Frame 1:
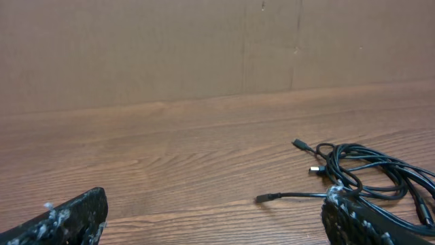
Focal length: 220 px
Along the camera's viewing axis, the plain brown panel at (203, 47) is 55.5 cm out.
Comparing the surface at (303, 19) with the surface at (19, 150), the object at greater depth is the surface at (303, 19).
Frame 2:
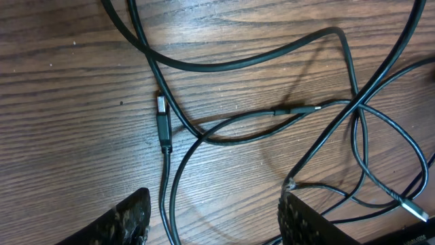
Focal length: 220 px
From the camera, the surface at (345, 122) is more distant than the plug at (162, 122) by 6.2 cm.
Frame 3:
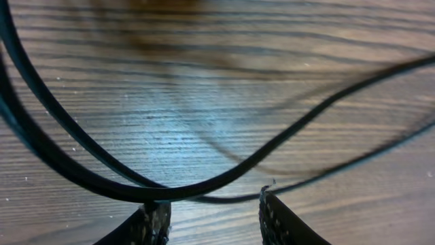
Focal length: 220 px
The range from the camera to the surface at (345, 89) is 13.0 cm.
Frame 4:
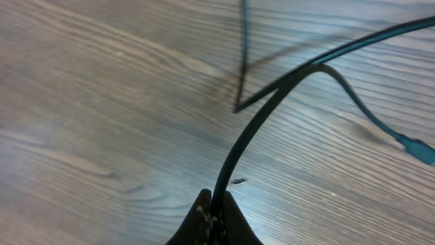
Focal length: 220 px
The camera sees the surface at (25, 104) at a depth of 26.2 cm.
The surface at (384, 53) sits 20.0 cm from the camera.
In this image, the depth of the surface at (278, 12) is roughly 20.4 cm.
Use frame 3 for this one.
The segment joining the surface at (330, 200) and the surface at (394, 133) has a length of 7.3 cm.
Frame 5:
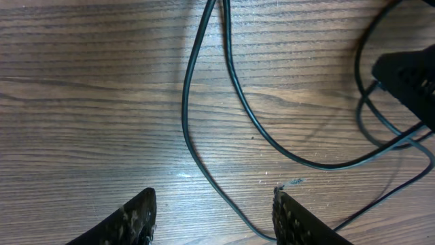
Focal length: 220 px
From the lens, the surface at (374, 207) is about 27.3 cm away.
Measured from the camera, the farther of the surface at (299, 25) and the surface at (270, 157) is the surface at (270, 157).
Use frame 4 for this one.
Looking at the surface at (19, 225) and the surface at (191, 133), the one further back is the surface at (19, 225).
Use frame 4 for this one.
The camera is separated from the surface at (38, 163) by 27.9 cm.
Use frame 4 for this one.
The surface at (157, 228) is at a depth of 27.7 cm.
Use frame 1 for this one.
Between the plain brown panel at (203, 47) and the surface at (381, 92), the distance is 51.0 cm.
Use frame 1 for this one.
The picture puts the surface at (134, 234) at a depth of 26.7 cm.
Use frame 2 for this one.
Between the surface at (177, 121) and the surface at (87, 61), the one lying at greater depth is the surface at (177, 121).
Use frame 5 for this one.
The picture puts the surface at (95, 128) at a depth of 16.7 cm.
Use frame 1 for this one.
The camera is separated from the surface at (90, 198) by 8.4 cm.
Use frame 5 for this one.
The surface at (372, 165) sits 24.4 cm from the camera.
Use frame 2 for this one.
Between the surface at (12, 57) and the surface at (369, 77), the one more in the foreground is the surface at (12, 57).
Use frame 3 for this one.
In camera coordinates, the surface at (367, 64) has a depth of 12.3 cm.
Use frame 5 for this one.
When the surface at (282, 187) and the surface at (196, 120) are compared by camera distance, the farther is the surface at (282, 187).
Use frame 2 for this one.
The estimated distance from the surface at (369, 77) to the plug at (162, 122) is 19.4 cm.
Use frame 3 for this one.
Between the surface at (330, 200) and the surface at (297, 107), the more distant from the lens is the surface at (330, 200).
